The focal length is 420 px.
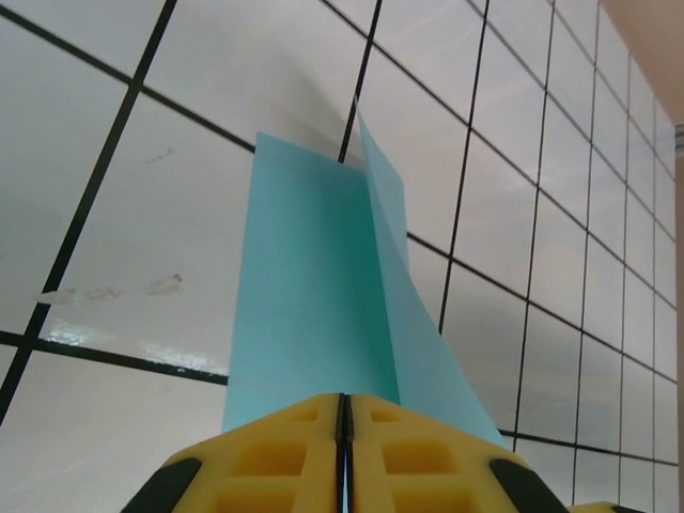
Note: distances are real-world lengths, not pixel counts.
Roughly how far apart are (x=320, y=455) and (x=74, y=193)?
131 mm

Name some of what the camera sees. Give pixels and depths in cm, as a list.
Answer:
- paper (310, 299): 20.2 cm
- glossy table (128, 214): 15.6 cm

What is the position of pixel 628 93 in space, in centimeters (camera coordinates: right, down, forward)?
(37.2, -21.3, 53.8)

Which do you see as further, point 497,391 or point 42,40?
point 497,391

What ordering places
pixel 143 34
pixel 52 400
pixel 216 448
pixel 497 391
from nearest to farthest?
pixel 216 448 → pixel 52 400 → pixel 143 34 → pixel 497 391

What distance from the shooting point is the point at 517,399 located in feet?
1.015

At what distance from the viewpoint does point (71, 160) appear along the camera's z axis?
5.75 inches

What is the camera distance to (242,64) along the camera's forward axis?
7.55 inches

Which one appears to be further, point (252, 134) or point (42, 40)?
point (252, 134)

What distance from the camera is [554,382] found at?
34.5cm

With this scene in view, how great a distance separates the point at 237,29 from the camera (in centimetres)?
19.2

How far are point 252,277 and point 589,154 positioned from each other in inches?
16.04

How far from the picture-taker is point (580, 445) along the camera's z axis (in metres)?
0.367

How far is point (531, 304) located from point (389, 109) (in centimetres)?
19.5

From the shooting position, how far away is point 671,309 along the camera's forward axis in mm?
570

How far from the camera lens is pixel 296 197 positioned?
0.203 metres

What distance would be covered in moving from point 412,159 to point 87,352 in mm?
198

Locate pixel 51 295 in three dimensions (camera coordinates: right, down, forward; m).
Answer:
(-0.096, 0.012, 0.139)
